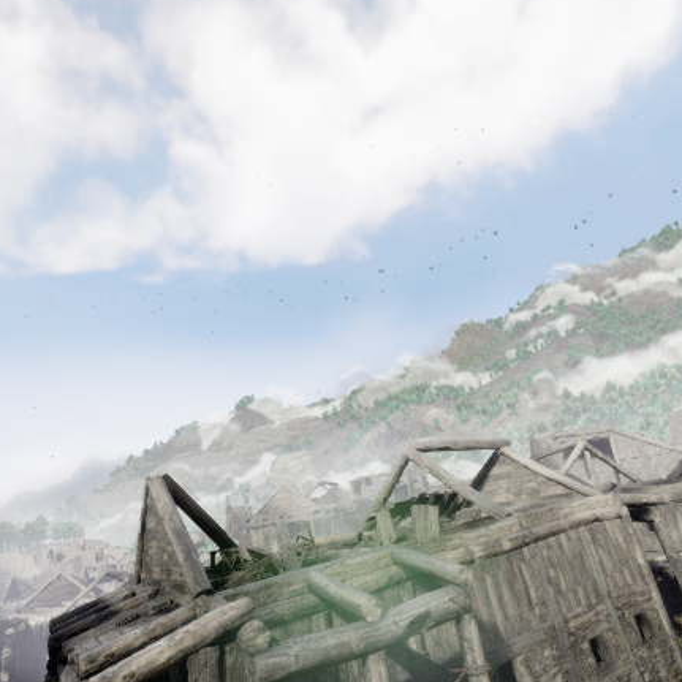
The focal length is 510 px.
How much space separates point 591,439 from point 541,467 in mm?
28860

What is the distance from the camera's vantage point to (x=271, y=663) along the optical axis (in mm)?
7778

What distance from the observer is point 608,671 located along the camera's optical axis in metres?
13.4

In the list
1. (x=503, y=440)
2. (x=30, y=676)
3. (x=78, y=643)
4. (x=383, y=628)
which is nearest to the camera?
(x=383, y=628)

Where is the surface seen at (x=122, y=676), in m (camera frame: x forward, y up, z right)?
(7.07, -4.90, -3.13)

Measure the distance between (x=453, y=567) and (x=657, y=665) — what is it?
10108mm

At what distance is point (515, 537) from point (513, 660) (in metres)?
3.15

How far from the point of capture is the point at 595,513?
15791 mm

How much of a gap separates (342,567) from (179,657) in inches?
180

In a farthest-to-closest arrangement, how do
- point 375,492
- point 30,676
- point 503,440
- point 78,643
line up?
point 375,492 > point 30,676 > point 503,440 > point 78,643

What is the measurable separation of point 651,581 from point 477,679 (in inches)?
395

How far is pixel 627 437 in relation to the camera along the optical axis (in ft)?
147

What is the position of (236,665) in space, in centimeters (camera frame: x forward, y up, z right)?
(951, -644, -203)

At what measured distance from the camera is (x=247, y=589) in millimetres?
10163

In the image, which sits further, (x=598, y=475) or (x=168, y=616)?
(x=598, y=475)

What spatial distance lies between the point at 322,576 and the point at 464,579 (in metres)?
3.01

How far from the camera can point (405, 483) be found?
7702 centimetres

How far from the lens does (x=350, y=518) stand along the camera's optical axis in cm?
5775

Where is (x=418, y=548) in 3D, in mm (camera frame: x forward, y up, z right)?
(12336, -5362, 1995)

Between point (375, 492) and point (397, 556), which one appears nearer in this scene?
point (397, 556)

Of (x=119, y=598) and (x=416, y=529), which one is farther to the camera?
(x=119, y=598)

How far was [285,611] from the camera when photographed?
10.2 m

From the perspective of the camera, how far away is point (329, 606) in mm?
10687
